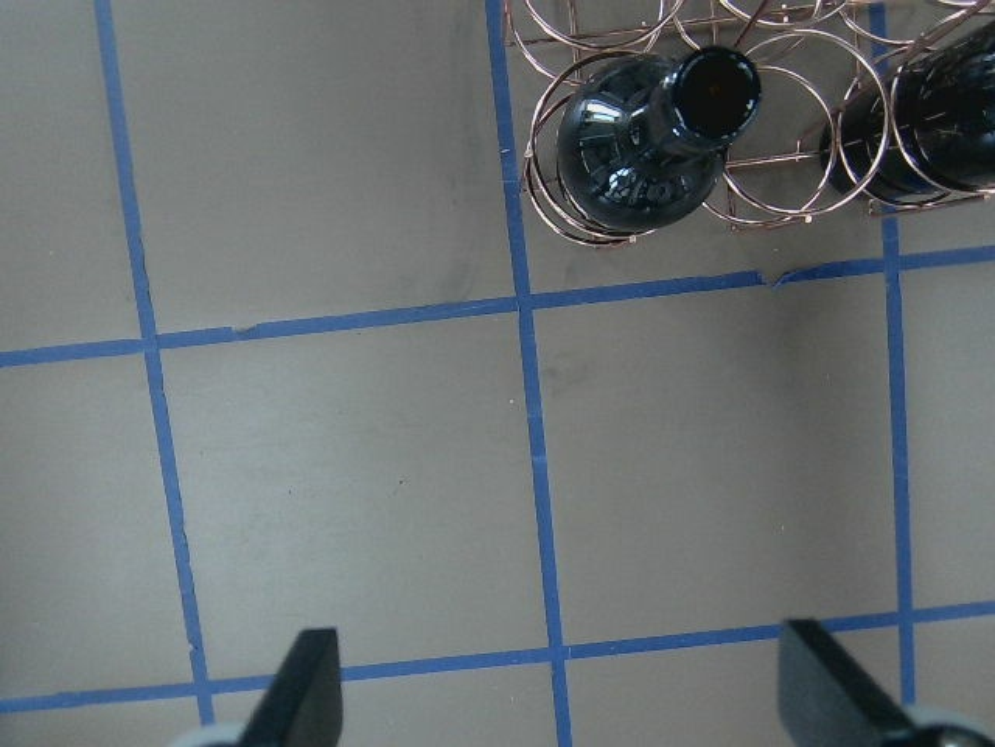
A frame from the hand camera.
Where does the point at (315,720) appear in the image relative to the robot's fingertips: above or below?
Below
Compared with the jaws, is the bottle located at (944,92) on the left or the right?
Right
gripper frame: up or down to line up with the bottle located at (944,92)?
Up
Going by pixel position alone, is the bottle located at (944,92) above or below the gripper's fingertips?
Above
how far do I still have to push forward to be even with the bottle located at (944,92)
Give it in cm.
17.0 cm
